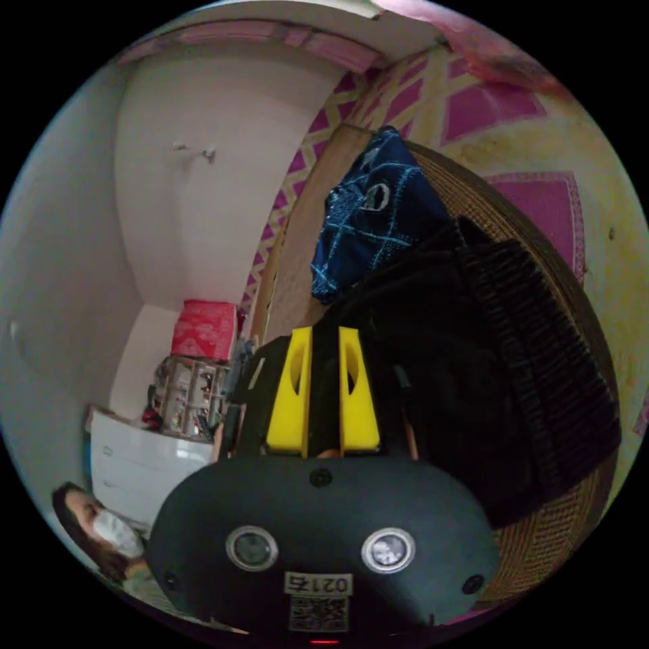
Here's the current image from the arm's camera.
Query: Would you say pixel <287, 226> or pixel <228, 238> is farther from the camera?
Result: pixel <228, 238>
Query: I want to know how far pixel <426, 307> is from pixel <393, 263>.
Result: 0.08 meters
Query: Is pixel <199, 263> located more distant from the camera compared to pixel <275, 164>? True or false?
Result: true
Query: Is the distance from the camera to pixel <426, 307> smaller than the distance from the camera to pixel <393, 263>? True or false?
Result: true
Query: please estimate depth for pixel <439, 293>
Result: 0.17 meters
